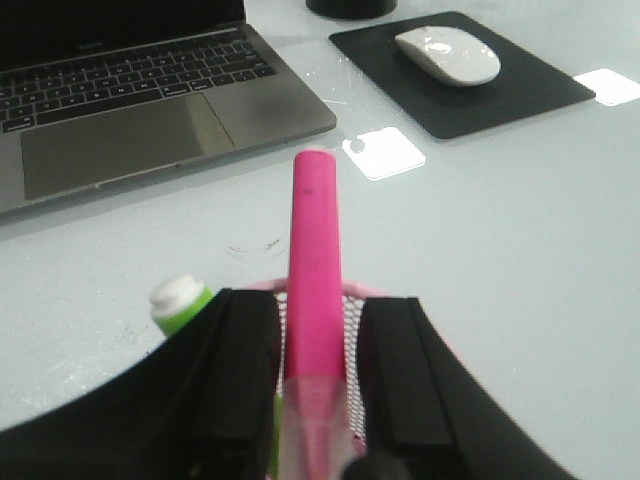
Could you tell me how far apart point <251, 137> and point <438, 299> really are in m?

0.181m

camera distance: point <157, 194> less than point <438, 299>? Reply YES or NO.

NO

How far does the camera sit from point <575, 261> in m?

0.286m

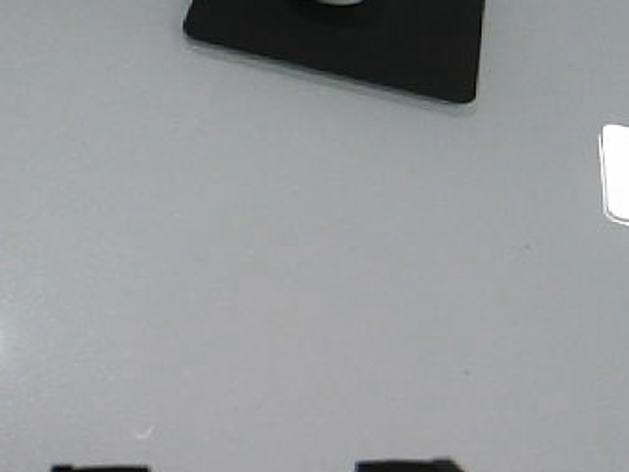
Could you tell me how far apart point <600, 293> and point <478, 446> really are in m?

0.110m

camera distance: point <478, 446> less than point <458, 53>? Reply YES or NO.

YES

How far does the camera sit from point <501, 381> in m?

0.399m

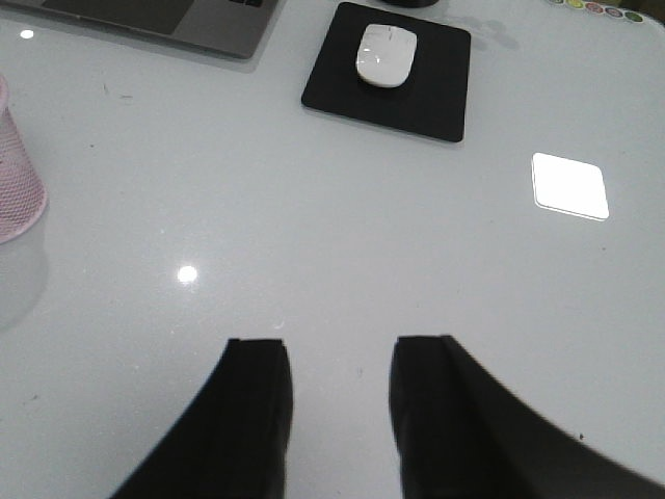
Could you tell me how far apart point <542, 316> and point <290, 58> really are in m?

0.358m

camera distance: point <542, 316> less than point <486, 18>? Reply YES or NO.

YES

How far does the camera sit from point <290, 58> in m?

0.547m

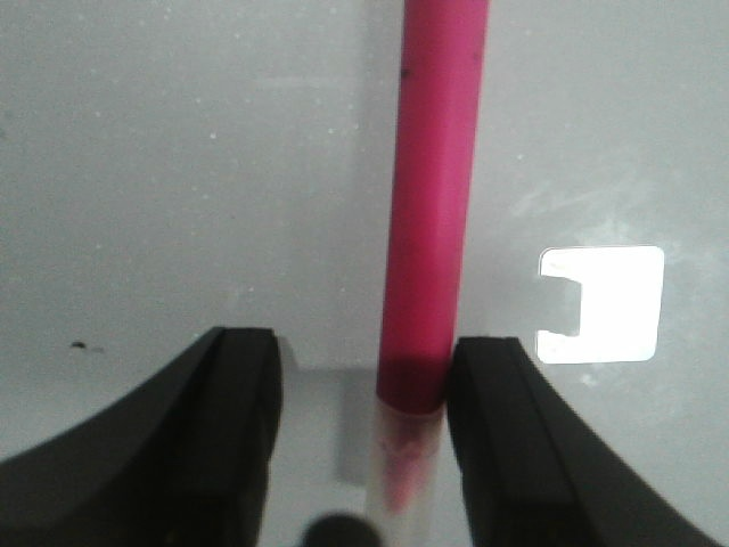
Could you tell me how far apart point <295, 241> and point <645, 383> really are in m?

0.087m

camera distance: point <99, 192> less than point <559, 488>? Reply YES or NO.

NO

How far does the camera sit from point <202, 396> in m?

0.093m

